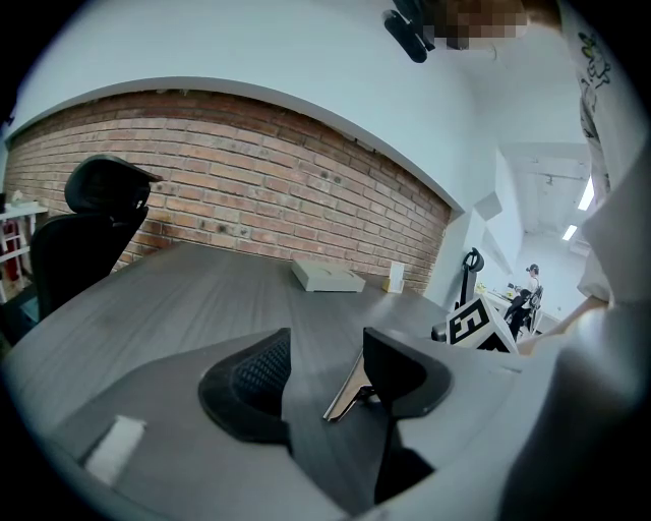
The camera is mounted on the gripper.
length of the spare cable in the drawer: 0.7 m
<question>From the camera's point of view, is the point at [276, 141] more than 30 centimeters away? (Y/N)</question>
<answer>Y</answer>
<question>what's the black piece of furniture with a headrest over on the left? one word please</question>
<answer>chair</answer>
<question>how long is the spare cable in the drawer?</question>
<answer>the spare cable is 0.7 m long.</answer>
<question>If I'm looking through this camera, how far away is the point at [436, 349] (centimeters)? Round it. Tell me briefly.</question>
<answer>Somewhere near 5 centimeters.</answer>
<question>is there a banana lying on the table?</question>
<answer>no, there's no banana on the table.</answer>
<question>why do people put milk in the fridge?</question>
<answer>the cold slows down bacteria, so the milk stays fresh longer.</answer>
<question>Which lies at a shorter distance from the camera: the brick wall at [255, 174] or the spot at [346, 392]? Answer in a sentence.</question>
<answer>The spot at [346, 392] is closer.</answer>
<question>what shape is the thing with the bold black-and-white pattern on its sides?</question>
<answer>a cube</answer>
